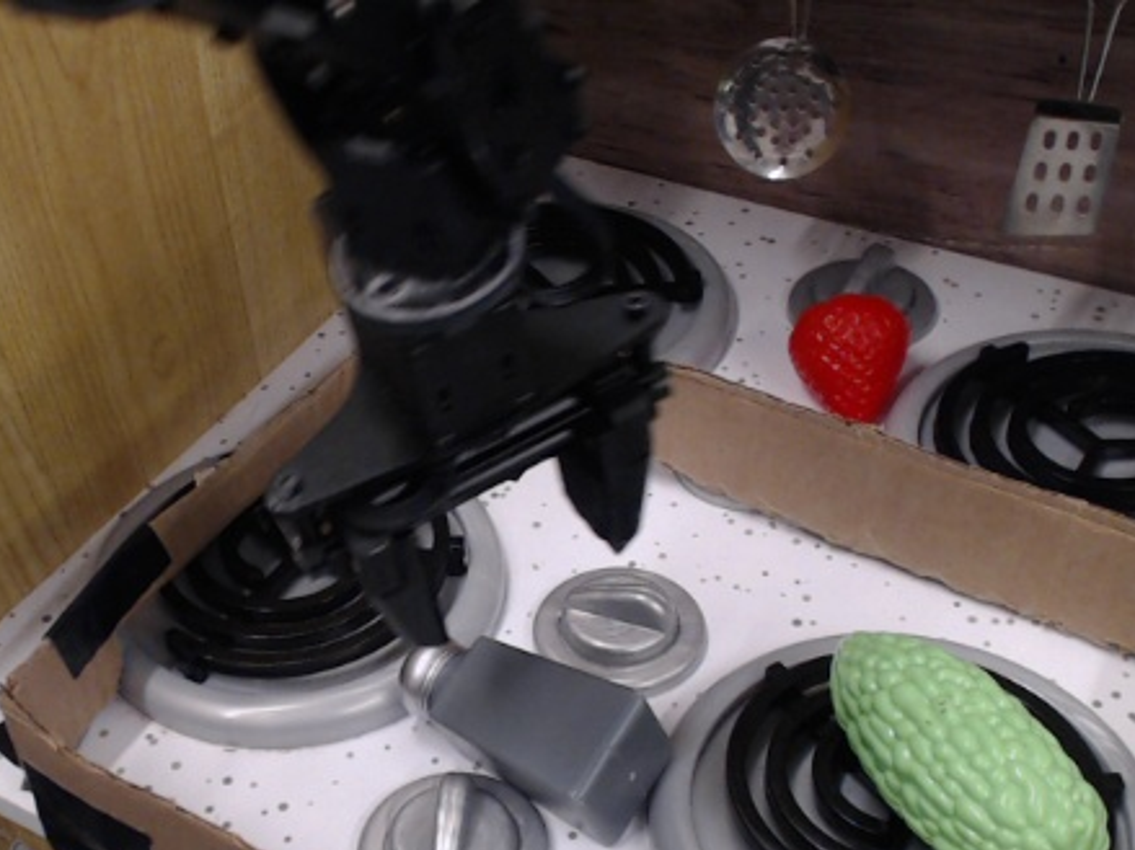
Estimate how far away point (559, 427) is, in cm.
37.9
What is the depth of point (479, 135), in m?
0.286
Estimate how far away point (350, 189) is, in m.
0.308
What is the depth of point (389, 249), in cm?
31.8
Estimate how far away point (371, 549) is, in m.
0.362
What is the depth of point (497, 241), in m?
0.323
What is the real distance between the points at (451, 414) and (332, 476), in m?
0.030
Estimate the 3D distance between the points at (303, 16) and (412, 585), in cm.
15.9
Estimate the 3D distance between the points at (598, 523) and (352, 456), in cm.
8.4
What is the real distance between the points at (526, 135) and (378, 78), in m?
0.031
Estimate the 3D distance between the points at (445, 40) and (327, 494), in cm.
11.5
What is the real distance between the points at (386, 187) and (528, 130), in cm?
3.0
